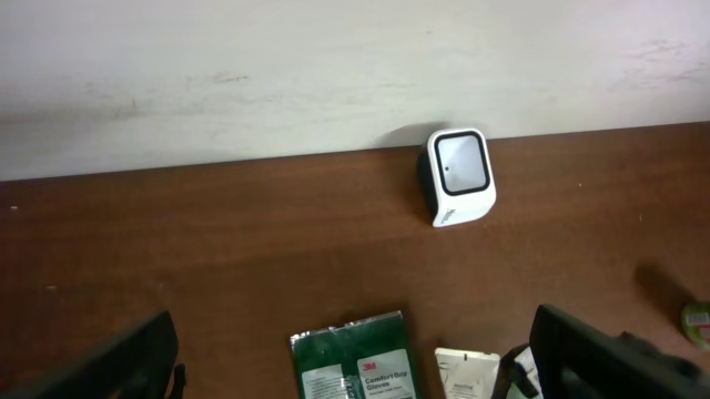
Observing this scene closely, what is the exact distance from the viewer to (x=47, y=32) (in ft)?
0.987

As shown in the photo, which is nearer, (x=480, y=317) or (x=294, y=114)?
(x=294, y=114)

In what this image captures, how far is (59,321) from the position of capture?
427mm

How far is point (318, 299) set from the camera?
476 millimetres

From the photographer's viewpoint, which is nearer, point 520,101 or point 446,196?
point 446,196

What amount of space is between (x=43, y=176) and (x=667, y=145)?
1030 mm

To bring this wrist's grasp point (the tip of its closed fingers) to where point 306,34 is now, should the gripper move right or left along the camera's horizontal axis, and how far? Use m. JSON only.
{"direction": "left", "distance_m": 0.048}

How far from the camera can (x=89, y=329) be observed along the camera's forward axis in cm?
42.8

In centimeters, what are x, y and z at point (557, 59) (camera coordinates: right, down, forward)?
(25.0, -17.8, 44.6)

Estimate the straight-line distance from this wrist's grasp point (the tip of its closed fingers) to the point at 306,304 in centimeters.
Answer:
39.5

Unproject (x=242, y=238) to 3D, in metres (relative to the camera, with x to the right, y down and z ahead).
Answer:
(-0.158, 0.052, 0.495)

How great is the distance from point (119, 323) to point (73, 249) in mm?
118

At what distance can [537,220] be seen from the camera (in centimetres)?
56.7

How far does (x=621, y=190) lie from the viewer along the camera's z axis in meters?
0.611

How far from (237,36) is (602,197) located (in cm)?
60.6

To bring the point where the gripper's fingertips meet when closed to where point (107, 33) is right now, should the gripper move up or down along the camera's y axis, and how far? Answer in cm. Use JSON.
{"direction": "up", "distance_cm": 18.0}

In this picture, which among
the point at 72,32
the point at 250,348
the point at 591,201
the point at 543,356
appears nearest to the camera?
the point at 543,356

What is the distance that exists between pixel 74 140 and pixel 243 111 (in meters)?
0.208

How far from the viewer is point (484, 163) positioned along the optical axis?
505 mm

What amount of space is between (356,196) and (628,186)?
1.561 feet

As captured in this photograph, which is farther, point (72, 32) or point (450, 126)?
point (450, 126)

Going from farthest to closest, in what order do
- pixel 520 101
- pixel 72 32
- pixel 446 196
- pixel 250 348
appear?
1. pixel 520 101
2. pixel 446 196
3. pixel 250 348
4. pixel 72 32

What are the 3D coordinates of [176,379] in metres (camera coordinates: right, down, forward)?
(-0.212, 0.209, 0.418)

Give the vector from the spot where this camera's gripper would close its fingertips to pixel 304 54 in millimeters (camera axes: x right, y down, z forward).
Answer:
(-54, -185, 277)

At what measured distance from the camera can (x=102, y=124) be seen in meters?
0.417

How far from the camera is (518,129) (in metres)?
0.602

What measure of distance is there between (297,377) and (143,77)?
376 mm
